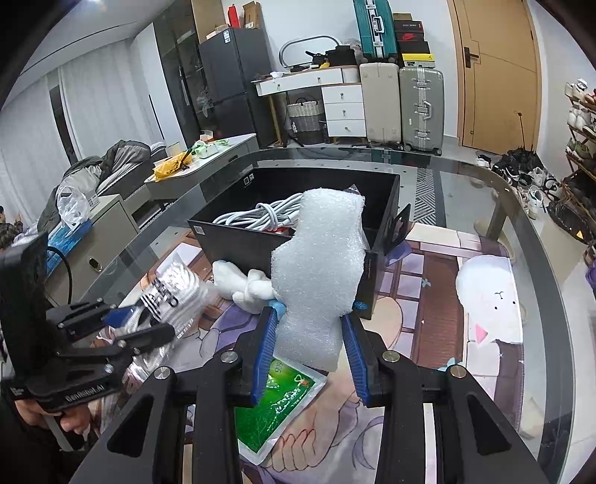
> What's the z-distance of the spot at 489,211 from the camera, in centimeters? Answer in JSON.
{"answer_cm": 30.2}
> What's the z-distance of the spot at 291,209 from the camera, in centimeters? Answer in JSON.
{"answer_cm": 22.9}
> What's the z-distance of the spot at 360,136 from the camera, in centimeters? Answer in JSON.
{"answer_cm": 173.4}
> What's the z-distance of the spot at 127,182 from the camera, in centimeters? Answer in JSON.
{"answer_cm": 127.4}
